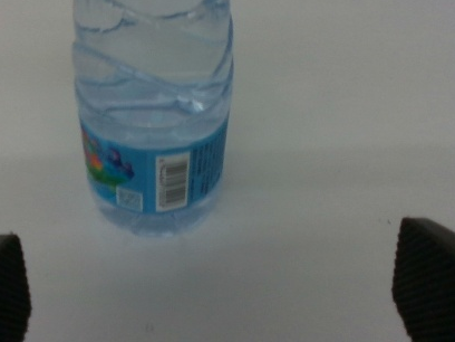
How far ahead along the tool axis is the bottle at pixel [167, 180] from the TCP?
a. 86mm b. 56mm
a.
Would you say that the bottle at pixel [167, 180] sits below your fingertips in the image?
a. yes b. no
b.
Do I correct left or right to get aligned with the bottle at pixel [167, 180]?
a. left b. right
a.
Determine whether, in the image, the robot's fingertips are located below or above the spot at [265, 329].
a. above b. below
a.
